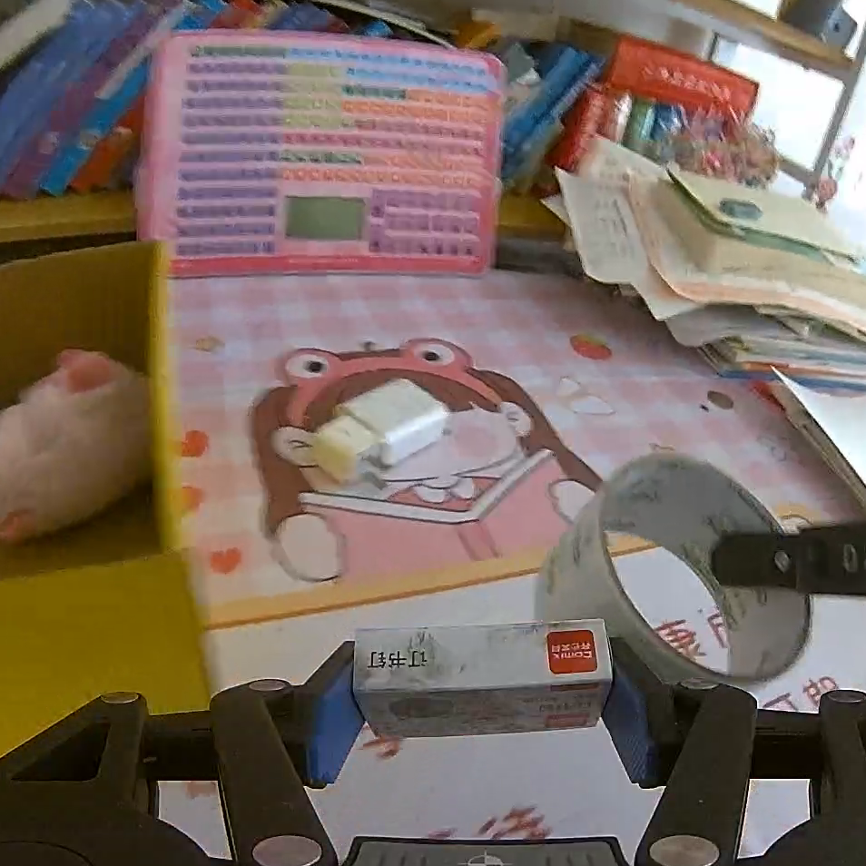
1. If my eyes are on the pink plush toy and I'm where the camera is, should I glance right or left to spot the pink toy laptop?
right
2. If a wiper moved rightward across the whole photo, which would it pass later, the pink plush toy or the pink toy laptop?
the pink toy laptop
3. Were both items moved onto the same ray from the camera without changing their distances, which would be the occluder, the pink toy laptop or the pink plush toy?
the pink plush toy
4. A case fits the small carton at pixel column 529, row 677 snugly. Would there be room to spare if the pink toy laptop were put in it instead?
no
5. Is it a mistake to think the pink toy laptop is larger in real life than the small carton at pixel column 529, row 677?
no
6. Suppose a leash fixed at the camera lets a toy go as far as the pink toy laptop at most. Could the toy get to the pink plush toy?
yes
